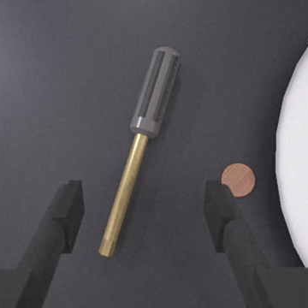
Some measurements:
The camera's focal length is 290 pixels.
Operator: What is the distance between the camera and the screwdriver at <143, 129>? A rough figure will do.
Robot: 181 mm.
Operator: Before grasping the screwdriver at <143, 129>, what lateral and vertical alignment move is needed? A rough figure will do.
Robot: Left by 0 mm, up by 19 mm.
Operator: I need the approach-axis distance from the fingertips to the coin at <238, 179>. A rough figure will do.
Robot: 46 mm.
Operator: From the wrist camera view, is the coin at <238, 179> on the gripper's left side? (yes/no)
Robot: No.
